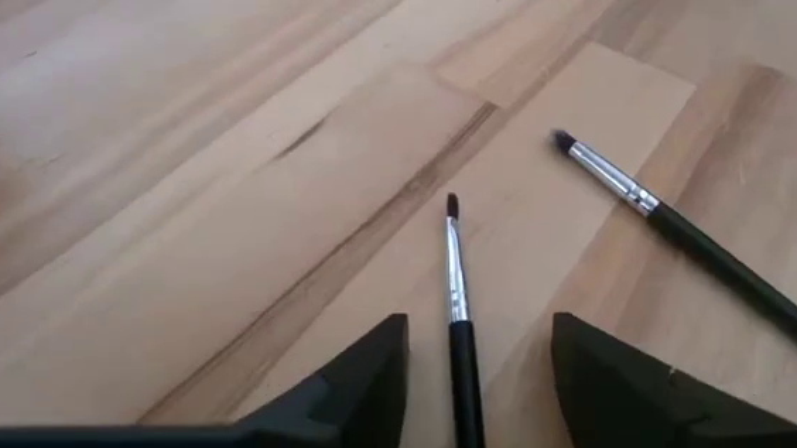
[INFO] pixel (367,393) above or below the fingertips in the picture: Below
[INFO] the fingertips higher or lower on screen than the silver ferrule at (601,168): Lower
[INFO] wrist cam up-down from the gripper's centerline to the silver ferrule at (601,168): Up by 3 centimeters
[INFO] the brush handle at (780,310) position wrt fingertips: Right by 8 centimeters / up by 0 centimeters / forward by 1 centimeter
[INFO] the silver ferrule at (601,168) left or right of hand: Right
